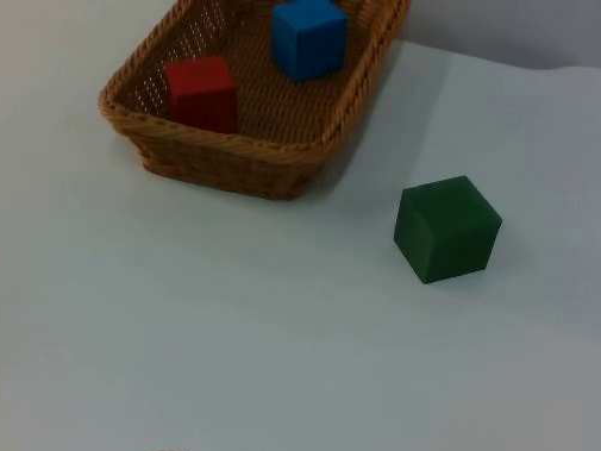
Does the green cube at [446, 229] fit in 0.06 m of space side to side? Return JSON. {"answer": false}
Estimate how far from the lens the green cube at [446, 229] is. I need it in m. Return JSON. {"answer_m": 0.482}
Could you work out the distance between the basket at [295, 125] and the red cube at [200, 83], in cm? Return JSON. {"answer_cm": 9.5}
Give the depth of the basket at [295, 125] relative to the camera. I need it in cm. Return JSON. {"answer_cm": 62.1}
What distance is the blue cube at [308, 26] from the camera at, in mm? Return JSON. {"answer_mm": 626}
